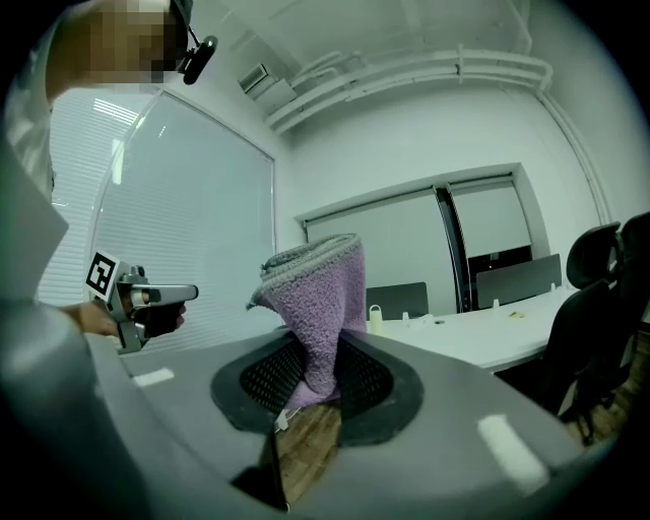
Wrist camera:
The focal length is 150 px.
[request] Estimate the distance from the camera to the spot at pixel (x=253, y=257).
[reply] 111.3 centimeters
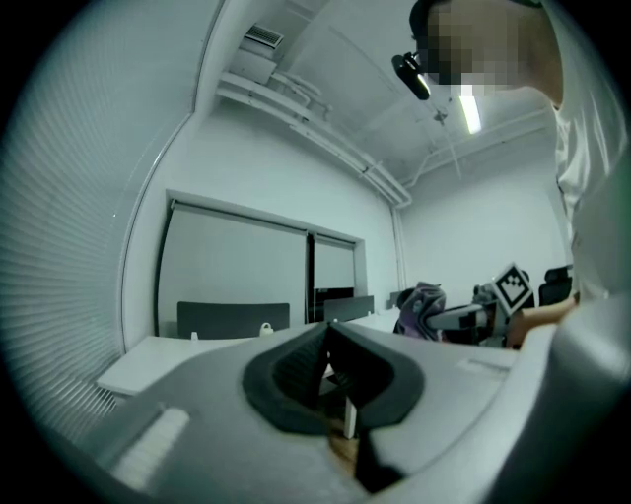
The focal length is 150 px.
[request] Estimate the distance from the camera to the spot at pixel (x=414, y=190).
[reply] 288.0 centimeters
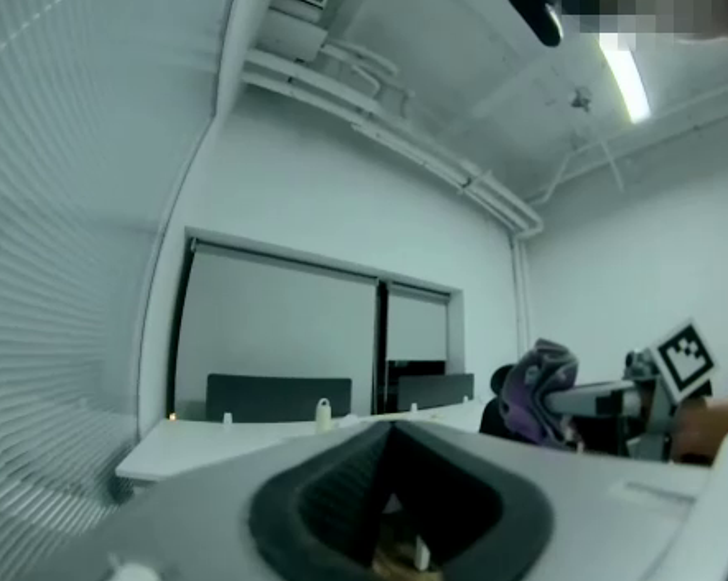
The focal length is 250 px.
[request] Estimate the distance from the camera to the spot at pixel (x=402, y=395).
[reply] 166.0 centimeters
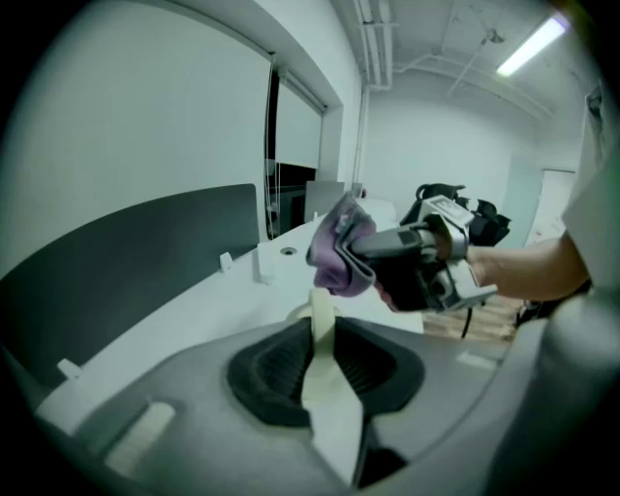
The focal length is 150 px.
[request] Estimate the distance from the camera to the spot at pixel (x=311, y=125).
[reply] 109.1 centimeters
